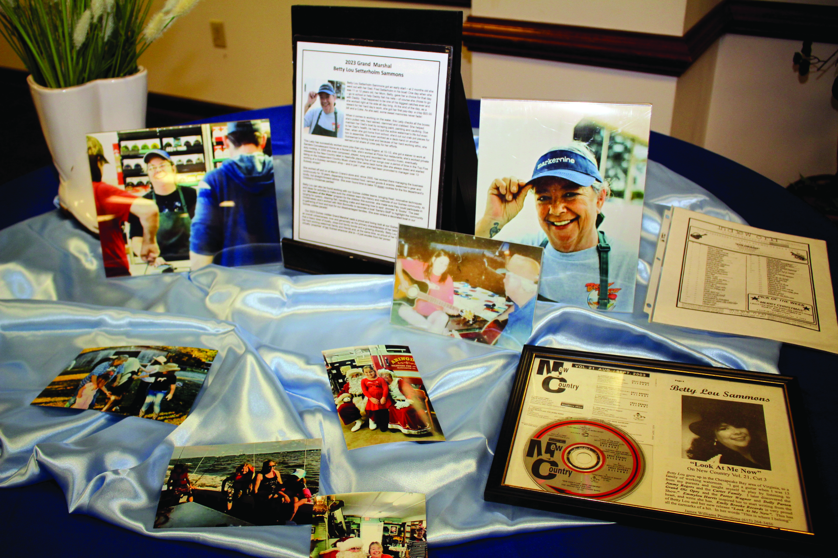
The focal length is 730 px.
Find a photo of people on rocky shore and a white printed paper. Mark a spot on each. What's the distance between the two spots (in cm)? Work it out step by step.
Photo of people on rocky shore: at (132, 382), depth: about 78.3 cm
White printed paper: at (367, 144), depth: about 93.3 cm
Gap in the image plane: about 37.2 cm
Depth gap = 93.3 - 78.3 = 15.0 cm
Straight-line distance = sqrt(gap in the image plane^2 + depth gap^2) = sqrt(37.2^2 + 15.0^2) = 40.1 cm
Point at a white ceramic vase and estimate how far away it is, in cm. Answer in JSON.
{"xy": [82, 121], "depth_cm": 99.6}
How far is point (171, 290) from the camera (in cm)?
94.1
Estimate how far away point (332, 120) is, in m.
0.952
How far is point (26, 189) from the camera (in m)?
1.131
